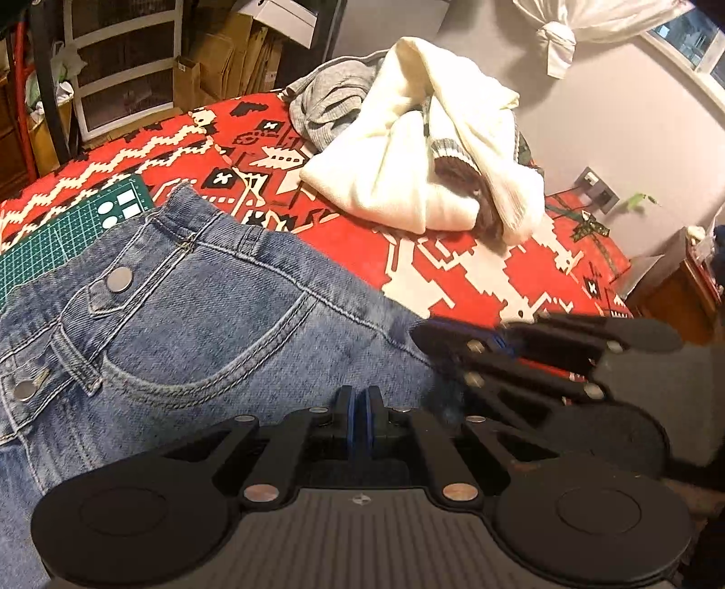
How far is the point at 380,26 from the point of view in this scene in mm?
897

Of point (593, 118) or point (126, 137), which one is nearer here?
point (126, 137)

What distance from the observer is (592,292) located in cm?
28.0

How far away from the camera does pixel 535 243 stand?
0.289m

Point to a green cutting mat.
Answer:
(59, 236)

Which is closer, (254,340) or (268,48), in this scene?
(254,340)

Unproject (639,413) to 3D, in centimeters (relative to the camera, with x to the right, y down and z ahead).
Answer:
(10.0, 3.5, 8.7)

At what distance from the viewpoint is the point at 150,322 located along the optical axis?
0.504 feet

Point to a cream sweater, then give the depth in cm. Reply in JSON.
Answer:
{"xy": [408, 150], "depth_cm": 21.3}

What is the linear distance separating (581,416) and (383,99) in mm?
275

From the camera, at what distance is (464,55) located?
1077 millimetres

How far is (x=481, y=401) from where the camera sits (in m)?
0.121

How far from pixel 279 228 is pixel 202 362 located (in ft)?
0.361

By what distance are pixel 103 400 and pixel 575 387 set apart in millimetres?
207

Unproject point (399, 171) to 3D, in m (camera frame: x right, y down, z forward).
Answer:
(0.025, -0.098, 0.213)

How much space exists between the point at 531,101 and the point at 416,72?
115.8cm

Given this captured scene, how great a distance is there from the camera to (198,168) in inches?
9.21

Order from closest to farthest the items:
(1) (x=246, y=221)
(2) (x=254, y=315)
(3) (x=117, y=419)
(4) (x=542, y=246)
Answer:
(3) (x=117, y=419), (2) (x=254, y=315), (1) (x=246, y=221), (4) (x=542, y=246)

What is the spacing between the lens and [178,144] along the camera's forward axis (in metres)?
0.245
